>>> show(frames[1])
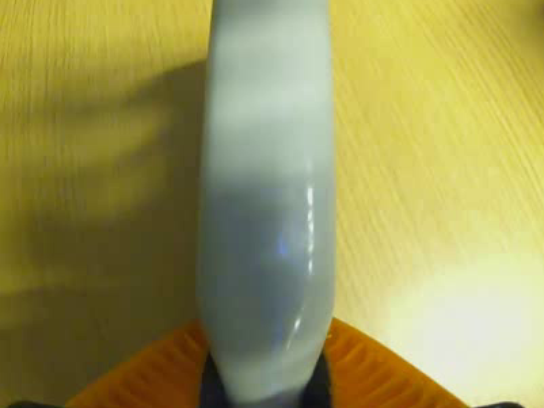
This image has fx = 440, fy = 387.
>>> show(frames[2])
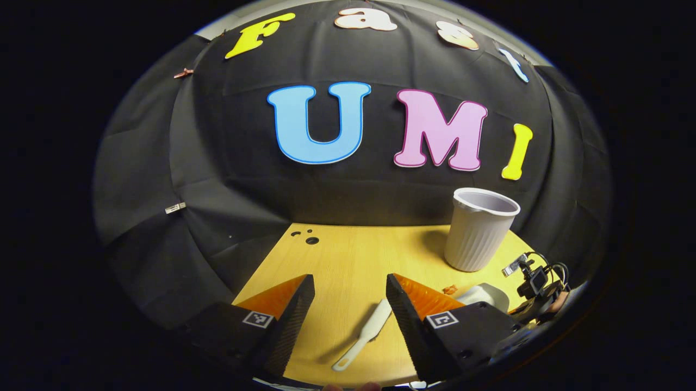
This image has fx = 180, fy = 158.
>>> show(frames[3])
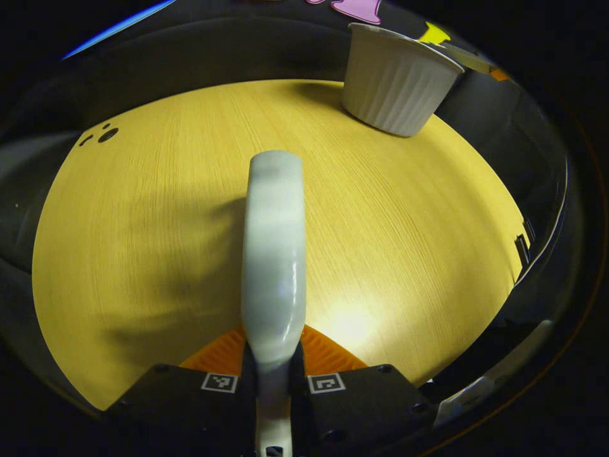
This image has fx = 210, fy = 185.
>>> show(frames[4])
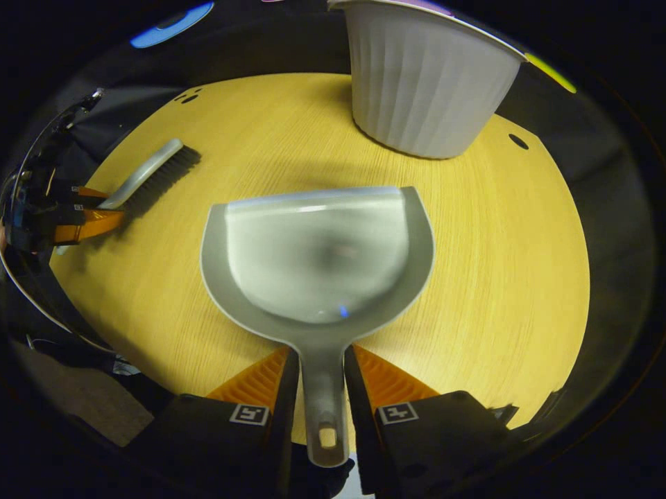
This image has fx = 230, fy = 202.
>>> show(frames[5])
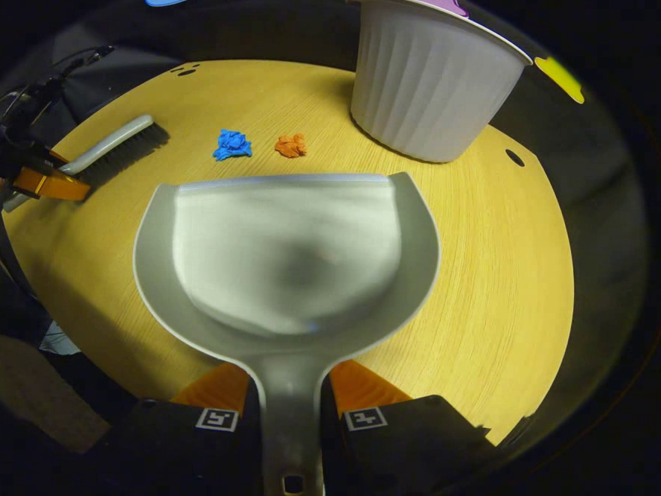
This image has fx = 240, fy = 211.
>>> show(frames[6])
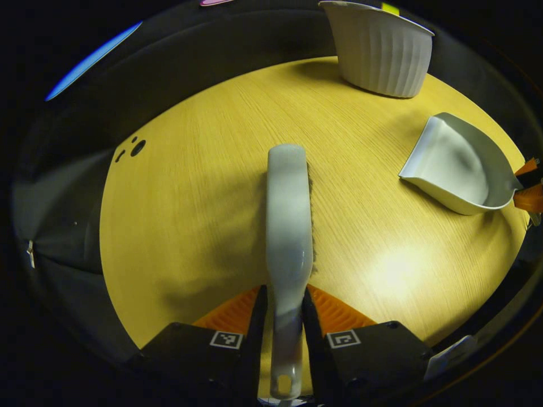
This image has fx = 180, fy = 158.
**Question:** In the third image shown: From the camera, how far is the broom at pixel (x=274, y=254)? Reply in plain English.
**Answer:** Roughly 9.9 cm from the viewpoint.

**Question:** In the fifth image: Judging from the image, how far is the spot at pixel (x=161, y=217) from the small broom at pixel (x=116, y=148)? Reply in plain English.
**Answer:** Somewhere around 16.4 cm.

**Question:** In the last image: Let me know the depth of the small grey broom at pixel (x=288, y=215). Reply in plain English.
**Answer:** The small grey broom at pixel (x=288, y=215) sits about 13.0 cm away.

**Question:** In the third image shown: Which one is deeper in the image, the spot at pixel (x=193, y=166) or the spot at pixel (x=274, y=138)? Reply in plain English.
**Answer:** That would be the spot at pixel (x=274, y=138).

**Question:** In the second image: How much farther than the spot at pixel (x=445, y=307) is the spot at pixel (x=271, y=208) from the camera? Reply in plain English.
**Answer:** The spot at pixel (x=271, y=208) is 53.3 cm farther back.

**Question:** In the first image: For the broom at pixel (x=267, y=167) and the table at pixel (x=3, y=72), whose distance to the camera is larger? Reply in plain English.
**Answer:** The table, it's more distant.

